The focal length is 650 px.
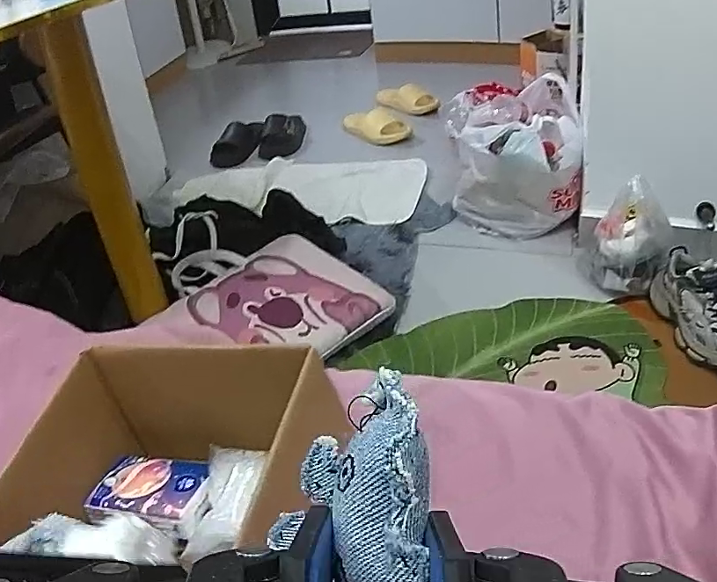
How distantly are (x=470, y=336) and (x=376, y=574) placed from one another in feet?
3.461

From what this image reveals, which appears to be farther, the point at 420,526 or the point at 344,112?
the point at 344,112

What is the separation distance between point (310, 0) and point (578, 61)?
190.4 cm

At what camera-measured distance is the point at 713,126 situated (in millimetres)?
1127

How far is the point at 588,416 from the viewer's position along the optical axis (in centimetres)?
38.4

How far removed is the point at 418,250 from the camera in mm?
1395

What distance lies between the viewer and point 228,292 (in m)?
1.146

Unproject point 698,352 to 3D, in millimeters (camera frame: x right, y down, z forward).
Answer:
(575, 92, 1006)

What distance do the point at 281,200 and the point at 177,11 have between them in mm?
1779

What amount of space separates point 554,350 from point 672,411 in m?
0.726

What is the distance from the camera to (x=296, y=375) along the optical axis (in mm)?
336

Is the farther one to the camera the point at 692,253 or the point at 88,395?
the point at 692,253

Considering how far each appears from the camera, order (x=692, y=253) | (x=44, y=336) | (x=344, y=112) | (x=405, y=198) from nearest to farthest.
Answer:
(x=44, y=336) → (x=692, y=253) → (x=405, y=198) → (x=344, y=112)

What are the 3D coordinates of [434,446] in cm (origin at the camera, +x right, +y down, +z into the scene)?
(4.6, 9.3, 38.7)

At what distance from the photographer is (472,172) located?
134.1 centimetres

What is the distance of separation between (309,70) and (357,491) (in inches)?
101.46

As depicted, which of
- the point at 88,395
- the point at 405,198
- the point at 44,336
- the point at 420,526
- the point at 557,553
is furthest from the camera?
the point at 405,198

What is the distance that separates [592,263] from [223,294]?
27.74 inches

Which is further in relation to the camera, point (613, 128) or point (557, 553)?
point (613, 128)

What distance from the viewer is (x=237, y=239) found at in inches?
51.10

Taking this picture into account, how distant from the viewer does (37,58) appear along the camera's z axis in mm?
1272

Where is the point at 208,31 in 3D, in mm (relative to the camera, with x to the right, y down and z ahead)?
(-705, -1242, 2890)

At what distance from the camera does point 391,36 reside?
95.21 inches
